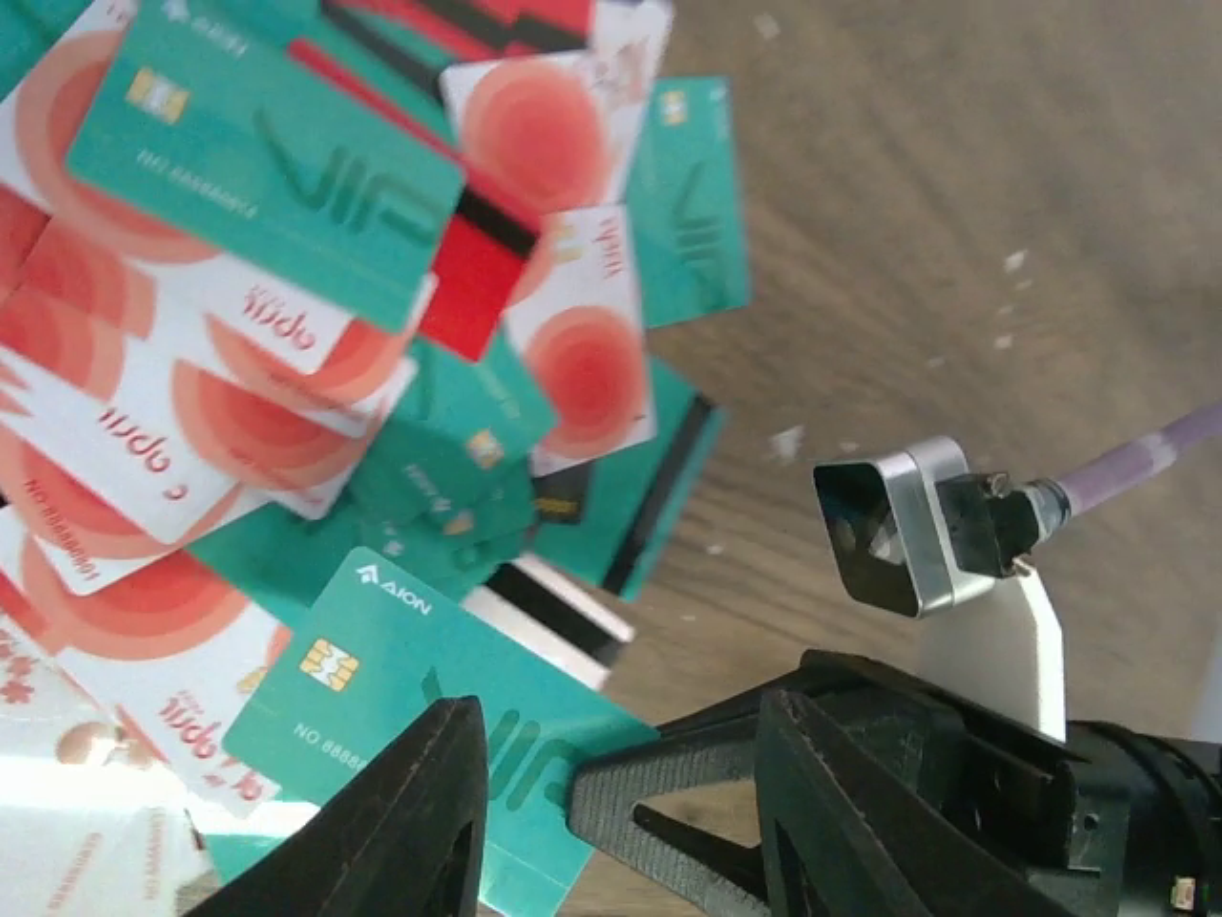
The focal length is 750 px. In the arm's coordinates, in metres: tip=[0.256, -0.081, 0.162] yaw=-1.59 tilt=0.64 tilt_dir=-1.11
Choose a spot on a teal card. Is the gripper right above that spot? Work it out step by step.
Teal card: pixel (384, 667)
Spot straight below the gripper: (405, 571)
Error right in the picture ≈ -0.007 m
Error up in the picture ≈ -0.020 m
Picture right, in the arm's axes = (cos(yaw), sin(yaw)) = (cos(-1.59), sin(-1.59)) = (-0.019, -1.000)
Picture up, in the arm's axes = (-sin(yaw), cos(yaw)) = (1.000, -0.019)
Move = error right × picture right + error up × picture up = -0.007 × (-0.019, -1.000) + (-0.020) × (1.000, -0.019) = (-0.020, 0.007) m
Goal = tip + move = (0.256, -0.081) + (-0.020, 0.007) = (0.236, -0.074) m
Length of the move = √((-0.020)² + 0.007²) = 0.021 m
Lined up (within 0.02 m)? 0.021 ≥ 0.02, so no
